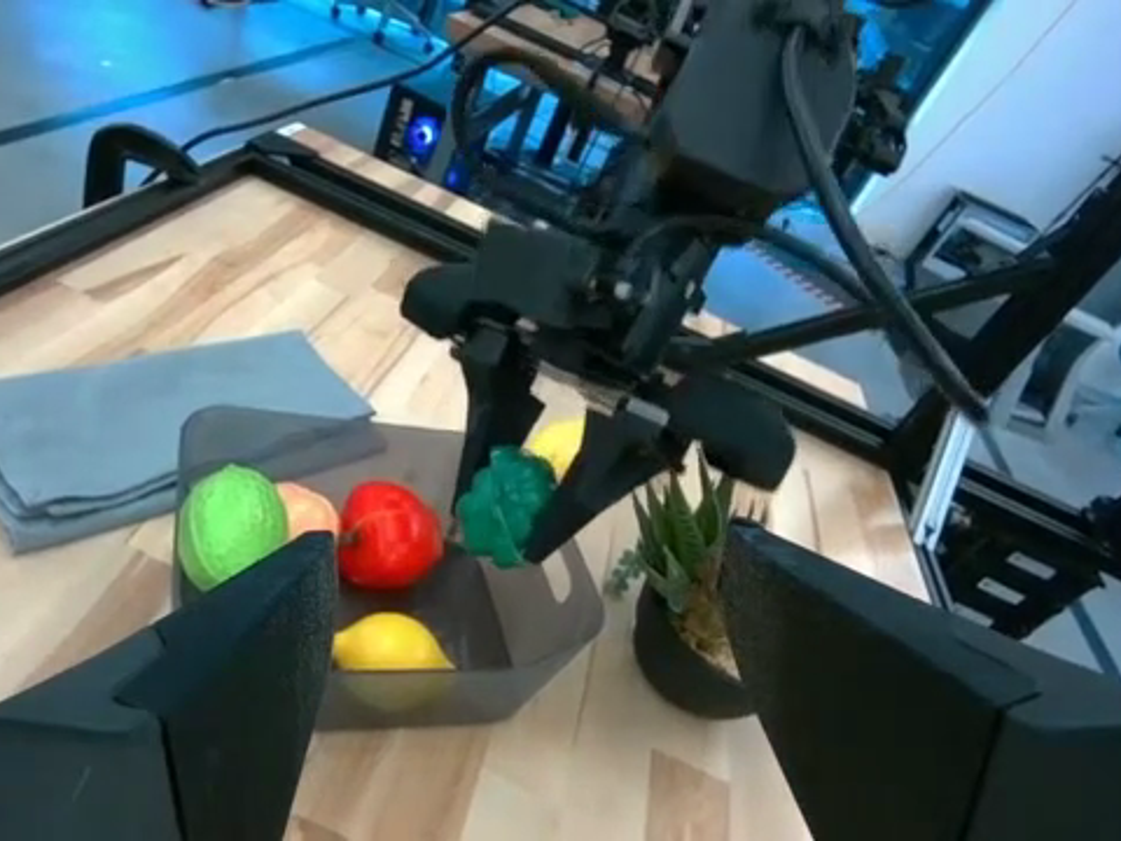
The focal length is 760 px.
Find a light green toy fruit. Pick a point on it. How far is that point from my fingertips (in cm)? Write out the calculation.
Where the fingertips would meet: at (523, 560), depth ≈ 11.0 cm
Light green toy fruit: at (230, 522), depth ≈ 32.9 cm
Forward = object depth − fingertip depth = 32.9 − 11.0 = 21.9 cm
Right of the fingertips ≈ -10.7 cm
Down from the fingertips ≈ 2.2 cm
Total distance = √(forward² + right² + down²) = √(21.9² + (-10.7)² + 2.2²) = 24.5 cm
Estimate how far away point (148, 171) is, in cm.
69.1
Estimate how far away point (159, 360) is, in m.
0.49
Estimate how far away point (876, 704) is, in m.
0.07
